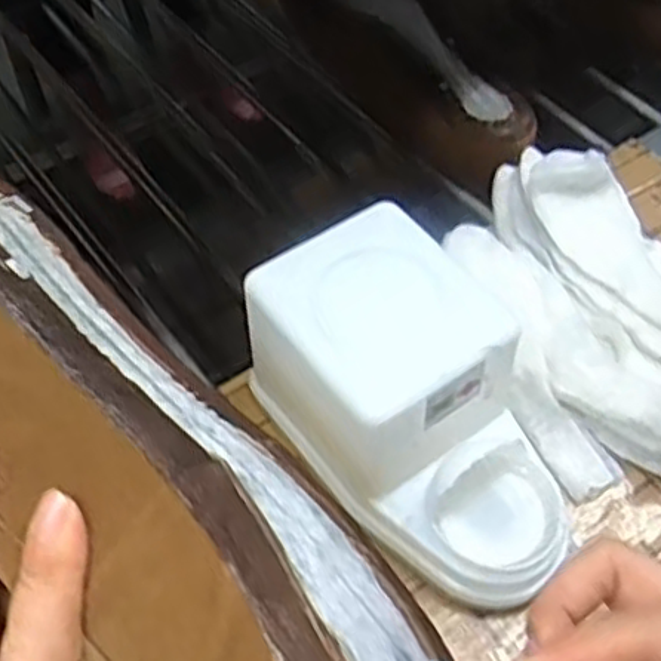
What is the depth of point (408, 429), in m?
0.388
